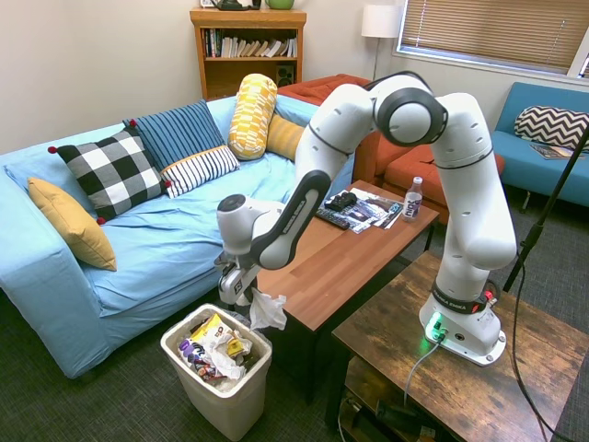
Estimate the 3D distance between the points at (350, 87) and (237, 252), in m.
0.454
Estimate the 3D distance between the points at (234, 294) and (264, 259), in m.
0.175
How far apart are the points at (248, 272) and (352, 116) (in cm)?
47.7
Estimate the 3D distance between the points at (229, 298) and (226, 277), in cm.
6.2
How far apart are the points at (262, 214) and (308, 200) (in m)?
0.157
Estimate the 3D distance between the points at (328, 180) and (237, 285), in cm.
37.2
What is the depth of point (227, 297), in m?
0.917
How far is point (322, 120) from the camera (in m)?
0.730
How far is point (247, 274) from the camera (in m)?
0.948
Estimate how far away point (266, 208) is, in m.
0.854
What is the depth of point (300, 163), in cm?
74.8
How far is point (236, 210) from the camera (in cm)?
82.1
